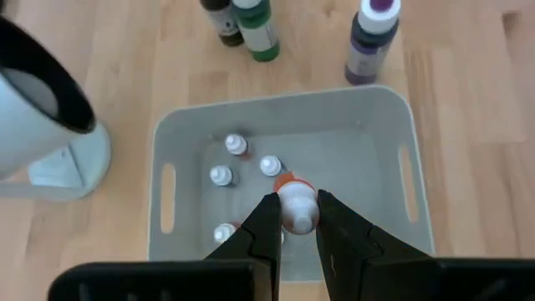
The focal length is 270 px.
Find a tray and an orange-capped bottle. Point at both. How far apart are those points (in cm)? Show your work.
Tray: at (393, 125), depth ≈ 21.6 cm
Orange-capped bottle: at (295, 203), depth ≈ 9.3 cm
Gap across the image ≈ 9.8 cm
Depth gap = 21.6 − 9.3 = 12.3 cm
Distance = √(gap across the image² + depth gap²) = √(9.8² + 12.3²) = 15.7 cm
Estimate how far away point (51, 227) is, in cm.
30.0
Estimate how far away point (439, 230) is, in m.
0.235
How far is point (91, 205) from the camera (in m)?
0.297
